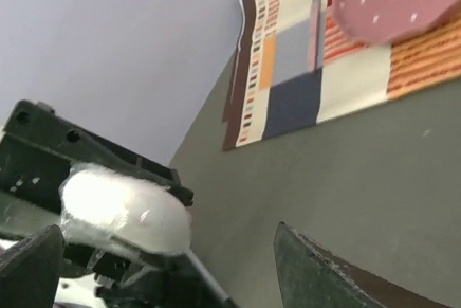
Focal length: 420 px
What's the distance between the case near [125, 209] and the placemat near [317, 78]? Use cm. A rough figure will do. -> 47 centimetres
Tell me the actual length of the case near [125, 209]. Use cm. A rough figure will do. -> 6 centimetres
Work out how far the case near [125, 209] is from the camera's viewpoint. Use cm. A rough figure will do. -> 16 centimetres
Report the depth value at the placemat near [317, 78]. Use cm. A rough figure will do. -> 56 centimetres
